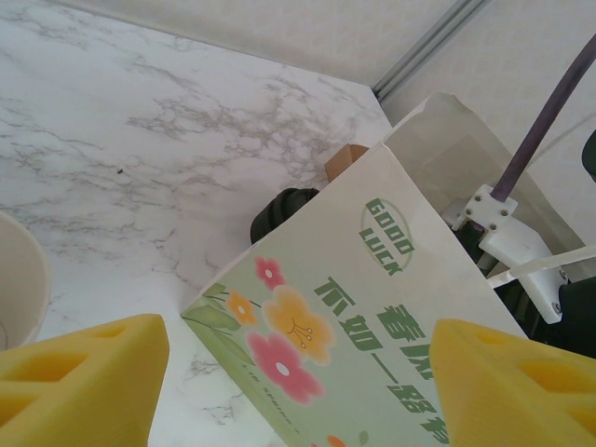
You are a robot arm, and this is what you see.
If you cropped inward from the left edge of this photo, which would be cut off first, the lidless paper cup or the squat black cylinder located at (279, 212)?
The lidless paper cup
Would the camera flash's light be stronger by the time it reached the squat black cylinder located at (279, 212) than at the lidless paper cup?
No
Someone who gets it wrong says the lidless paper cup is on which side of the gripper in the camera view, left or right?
Right
